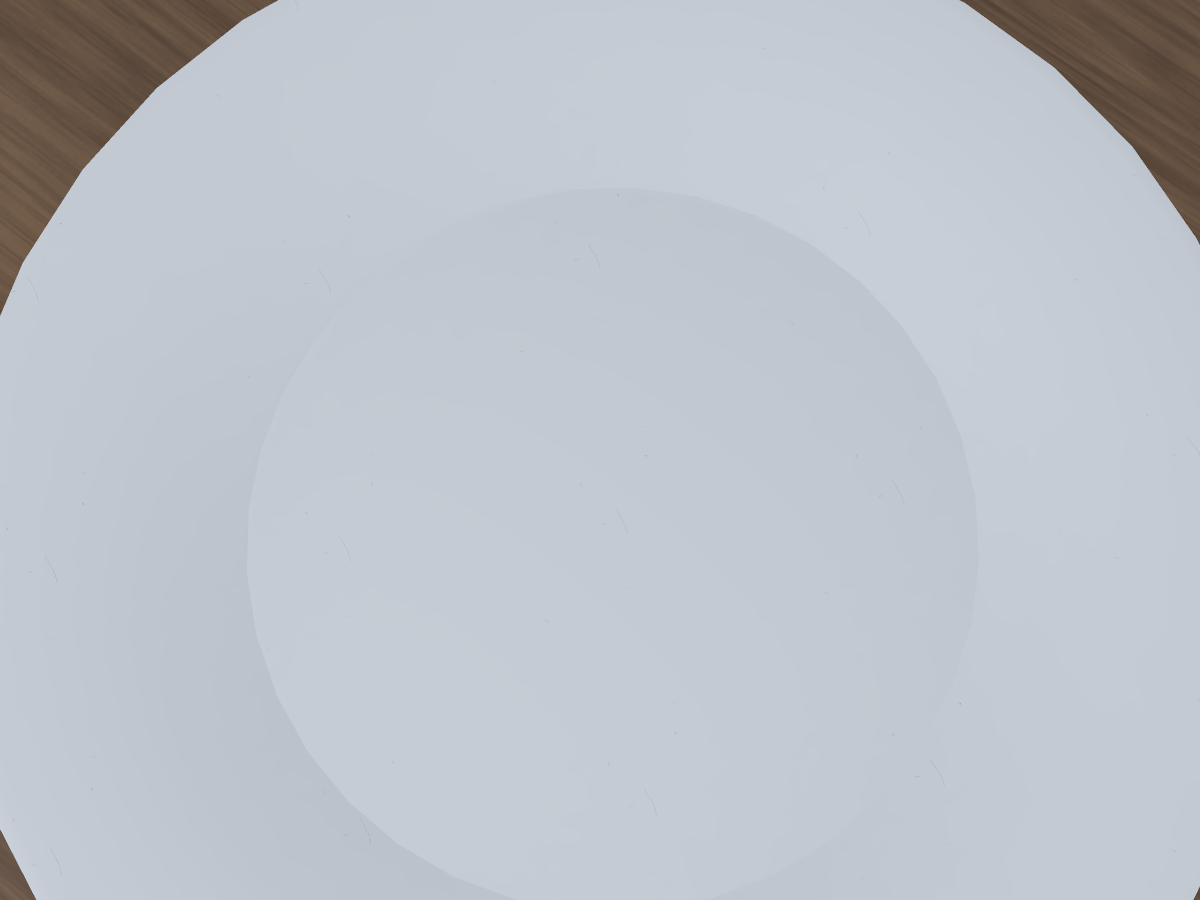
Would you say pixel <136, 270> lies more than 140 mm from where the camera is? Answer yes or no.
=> Yes
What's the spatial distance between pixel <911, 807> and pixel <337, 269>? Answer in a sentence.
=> As the crow flies, pixel <911, 807> to pixel <337, 269> is 144 mm.
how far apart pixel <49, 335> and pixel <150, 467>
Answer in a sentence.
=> In the real scene, pixel <49, 335> and pixel <150, 467> are separated by 30 mm, point to point.
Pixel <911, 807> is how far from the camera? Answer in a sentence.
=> The depth at pixel <911, 807> is 329 mm.
